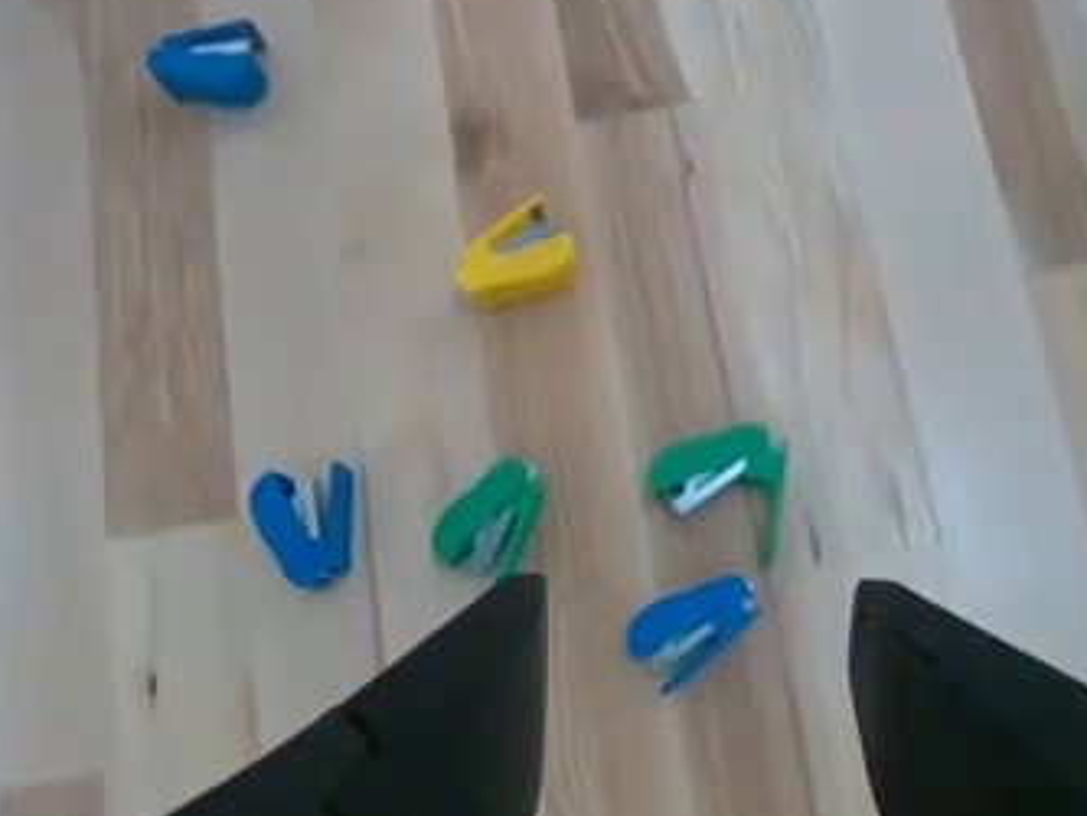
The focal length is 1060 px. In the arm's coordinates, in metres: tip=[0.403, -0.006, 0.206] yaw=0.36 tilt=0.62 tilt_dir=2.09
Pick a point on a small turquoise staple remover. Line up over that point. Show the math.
Small turquoise staple remover: pixel (690, 625)
Where the gripper would land: (720, 681)
Error right in the image ~ -0.008 m
Error up in the image ~ 0.016 m
Image right, in the arm's axes = (cos(yaw), sin(yaw)) = (cos(0.36), sin(0.36)) = (0.936, 0.352)
Image up, in the arm's axes = (-sin(yaw), cos(yaw)) = (-0.352, 0.936)
Move = error right * image right + error up * image up = -0.008 * (0.936, 0.352) + 0.016 * (-0.352, 0.936) = (-0.013, 0.012) m
Goal = tip + move = (0.403, -0.006) + (-0.013, 0.012) = (0.390, 0.006) m
Length of the move = sqrt((-0.013)**2 + 0.012**2) = 0.018 m
Lined up already (within 0.02 m)? 0.018 < 0.02, so yes
